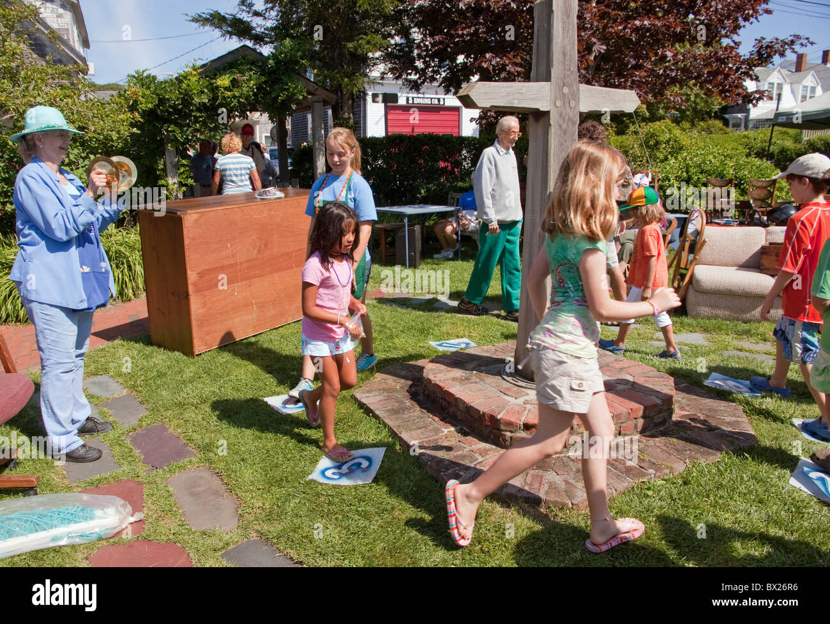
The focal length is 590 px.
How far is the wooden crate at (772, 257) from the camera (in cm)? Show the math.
Endpoints: (773, 242), (768, 275)
Actual size ≈ 35.7 cm
Apparent size = sqrt((773 - 768)^2 + (275 - 242)^2) = 33 px
Distance = focal length * actual size / apparent size = 590 * 35.7 / 33 = 638.3 cm
